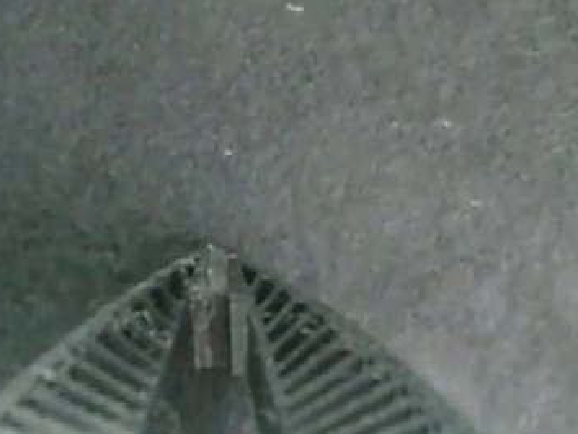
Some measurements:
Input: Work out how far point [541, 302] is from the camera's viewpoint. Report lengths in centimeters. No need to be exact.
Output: 14 cm
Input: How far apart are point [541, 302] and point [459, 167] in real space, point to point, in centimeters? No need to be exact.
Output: 3 cm
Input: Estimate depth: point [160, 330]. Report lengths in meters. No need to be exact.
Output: 0.11 m
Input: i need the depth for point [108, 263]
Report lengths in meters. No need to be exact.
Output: 0.13 m
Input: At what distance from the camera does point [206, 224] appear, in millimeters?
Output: 130 mm
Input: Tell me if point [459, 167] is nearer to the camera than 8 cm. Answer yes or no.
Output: no
